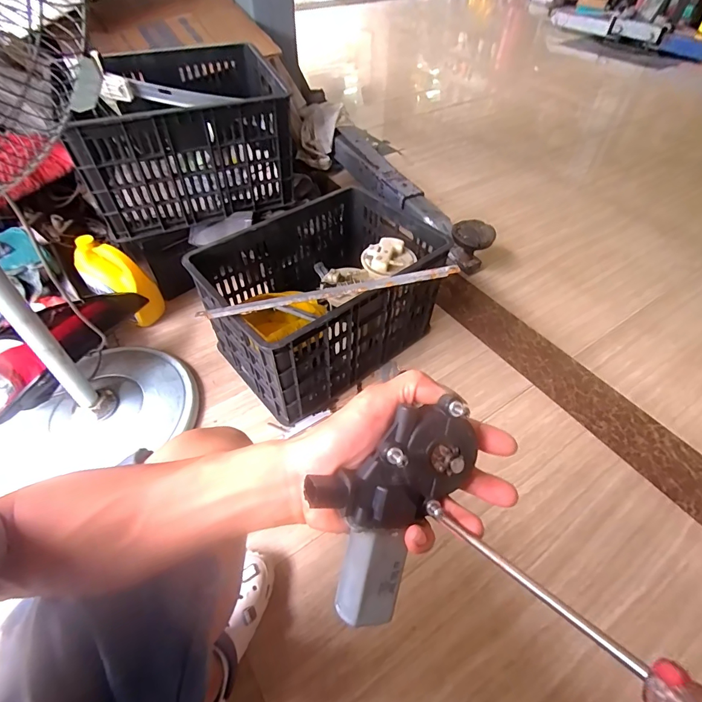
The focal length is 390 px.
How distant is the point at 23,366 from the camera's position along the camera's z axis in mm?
719

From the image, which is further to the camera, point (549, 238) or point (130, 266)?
point (549, 238)

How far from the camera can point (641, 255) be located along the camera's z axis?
125.3 centimetres

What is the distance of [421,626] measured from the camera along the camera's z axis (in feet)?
2.118

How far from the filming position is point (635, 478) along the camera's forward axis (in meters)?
0.798

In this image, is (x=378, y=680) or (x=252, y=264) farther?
(x=252, y=264)

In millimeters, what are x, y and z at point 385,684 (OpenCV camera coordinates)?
(51, 498, 593)

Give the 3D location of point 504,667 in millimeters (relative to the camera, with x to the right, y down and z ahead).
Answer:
(236, 489, 616)

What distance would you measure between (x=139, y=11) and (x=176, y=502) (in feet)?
5.019

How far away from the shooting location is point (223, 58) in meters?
1.018

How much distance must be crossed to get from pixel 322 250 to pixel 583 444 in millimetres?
776

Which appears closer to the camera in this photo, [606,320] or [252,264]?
[252,264]

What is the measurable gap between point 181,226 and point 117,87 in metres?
0.298

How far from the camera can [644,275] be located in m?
1.188

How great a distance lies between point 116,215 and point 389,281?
25.56 inches

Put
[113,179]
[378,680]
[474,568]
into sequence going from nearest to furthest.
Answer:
1. [378,680]
2. [474,568]
3. [113,179]

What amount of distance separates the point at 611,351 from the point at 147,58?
133.3 centimetres

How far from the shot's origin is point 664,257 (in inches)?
49.23

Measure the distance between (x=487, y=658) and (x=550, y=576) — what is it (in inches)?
6.81

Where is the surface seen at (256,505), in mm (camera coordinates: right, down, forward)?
(-62, 100, 257)

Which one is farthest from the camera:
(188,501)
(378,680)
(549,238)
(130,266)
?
(549,238)

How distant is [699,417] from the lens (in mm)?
887

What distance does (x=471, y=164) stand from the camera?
175.1 centimetres
